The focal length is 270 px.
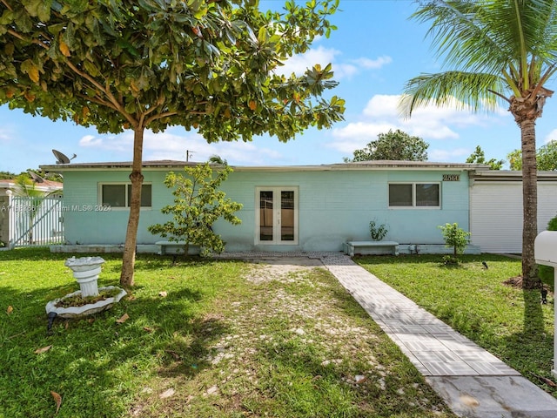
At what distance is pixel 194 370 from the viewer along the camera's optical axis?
9.30 ft

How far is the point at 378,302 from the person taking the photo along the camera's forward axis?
496 cm

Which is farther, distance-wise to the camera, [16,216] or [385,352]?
[16,216]

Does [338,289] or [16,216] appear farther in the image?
[16,216]

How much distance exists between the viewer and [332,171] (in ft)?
33.5

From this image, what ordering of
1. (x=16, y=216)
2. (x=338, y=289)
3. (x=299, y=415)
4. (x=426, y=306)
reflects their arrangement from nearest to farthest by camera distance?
(x=299, y=415) → (x=426, y=306) → (x=338, y=289) → (x=16, y=216)

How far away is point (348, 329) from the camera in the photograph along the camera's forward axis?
3.80 metres

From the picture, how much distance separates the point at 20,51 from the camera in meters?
3.29

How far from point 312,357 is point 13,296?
18.3ft

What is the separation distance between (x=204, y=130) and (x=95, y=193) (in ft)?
22.1

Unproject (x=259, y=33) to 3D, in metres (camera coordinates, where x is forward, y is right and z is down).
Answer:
(3.37, -0.23, -2.18)

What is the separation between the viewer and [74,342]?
330 centimetres

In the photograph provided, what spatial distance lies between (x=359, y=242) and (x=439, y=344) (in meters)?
6.39

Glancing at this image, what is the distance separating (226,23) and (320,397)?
152 inches

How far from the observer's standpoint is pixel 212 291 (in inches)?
211

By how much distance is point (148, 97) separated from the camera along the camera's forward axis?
4191 mm

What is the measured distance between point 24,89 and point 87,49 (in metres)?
1.71

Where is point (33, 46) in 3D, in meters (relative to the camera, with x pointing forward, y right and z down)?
(3.32, -3.00, -1.99)

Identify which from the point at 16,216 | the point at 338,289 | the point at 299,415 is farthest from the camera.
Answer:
the point at 16,216

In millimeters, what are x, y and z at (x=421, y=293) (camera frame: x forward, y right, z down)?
(5473, 2892, 1696)

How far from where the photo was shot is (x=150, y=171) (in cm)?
999

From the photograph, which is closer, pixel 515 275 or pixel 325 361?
pixel 325 361

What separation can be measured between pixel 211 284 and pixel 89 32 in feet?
15.3
